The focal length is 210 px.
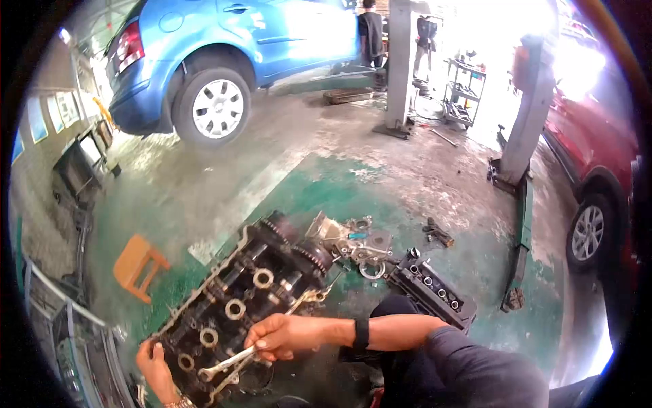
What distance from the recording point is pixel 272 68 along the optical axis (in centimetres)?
121.9

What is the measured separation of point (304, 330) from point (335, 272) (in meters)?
0.665

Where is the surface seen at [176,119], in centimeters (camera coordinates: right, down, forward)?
(-90.1, -53.3, 92.7)

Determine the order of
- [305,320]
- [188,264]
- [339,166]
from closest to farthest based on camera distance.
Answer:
[305,320], [188,264], [339,166]

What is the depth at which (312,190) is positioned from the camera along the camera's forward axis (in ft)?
4.287

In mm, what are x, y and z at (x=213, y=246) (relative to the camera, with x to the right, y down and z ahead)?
(-631, 214, 1032)

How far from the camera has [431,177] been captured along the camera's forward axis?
1.338 m

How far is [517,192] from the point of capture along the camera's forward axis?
116.6cm

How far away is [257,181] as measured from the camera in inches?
54.41

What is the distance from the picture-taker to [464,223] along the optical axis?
3.504 feet

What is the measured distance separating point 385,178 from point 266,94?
3.800 feet

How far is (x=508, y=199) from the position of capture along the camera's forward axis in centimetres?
116.6

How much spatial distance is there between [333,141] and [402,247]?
42.66 inches

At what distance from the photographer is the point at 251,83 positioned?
4.297ft

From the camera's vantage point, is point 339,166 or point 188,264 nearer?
point 188,264

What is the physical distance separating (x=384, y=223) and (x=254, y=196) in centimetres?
81.3

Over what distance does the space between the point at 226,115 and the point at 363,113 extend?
137.1 centimetres

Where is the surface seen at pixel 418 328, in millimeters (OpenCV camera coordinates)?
(164, 215, 303)

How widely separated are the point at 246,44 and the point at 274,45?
241mm

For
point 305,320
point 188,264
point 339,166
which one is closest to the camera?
point 305,320

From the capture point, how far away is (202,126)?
1.001m
